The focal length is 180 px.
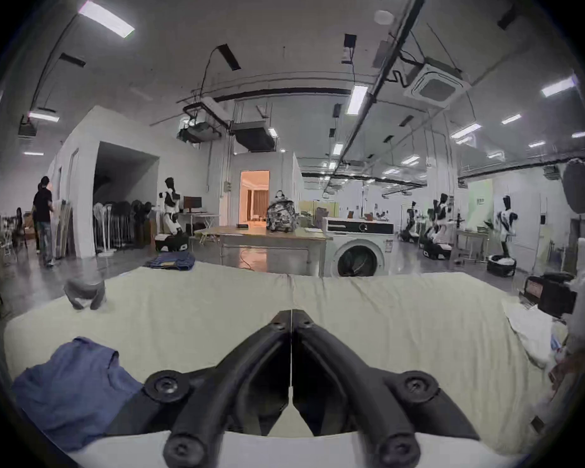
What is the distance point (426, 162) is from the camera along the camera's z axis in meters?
5.39

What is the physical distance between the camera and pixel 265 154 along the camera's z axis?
6.25 meters

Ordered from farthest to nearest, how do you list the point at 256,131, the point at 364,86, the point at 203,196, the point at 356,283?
the point at 203,196 → the point at 256,131 → the point at 364,86 → the point at 356,283

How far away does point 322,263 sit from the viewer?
146.3cm

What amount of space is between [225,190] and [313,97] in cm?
471.9

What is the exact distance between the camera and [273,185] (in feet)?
20.82

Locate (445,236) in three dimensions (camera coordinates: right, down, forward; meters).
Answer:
(3.752, 0.060, 3.367)

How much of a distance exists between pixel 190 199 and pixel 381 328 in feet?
18.75

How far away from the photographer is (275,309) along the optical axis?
56.7 cm

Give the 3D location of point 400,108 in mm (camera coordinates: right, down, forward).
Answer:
(4202, -4837, 5012)

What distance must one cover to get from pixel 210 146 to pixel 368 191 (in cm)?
666.8

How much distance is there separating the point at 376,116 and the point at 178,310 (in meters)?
8.57

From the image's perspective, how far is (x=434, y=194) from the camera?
516.0 cm

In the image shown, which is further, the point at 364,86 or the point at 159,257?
the point at 364,86

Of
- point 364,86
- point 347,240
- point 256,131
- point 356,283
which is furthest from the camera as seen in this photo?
point 256,131

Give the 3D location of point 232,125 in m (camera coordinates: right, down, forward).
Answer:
(-1.833, -3.351, 4.688)

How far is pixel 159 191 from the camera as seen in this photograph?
3.88 meters

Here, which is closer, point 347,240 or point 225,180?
point 347,240

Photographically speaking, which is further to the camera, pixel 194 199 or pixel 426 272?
pixel 194 199

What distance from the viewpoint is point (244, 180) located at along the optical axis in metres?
6.82

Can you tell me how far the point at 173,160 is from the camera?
431.0 centimetres

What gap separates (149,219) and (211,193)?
249.9cm

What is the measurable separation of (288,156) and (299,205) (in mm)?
2324
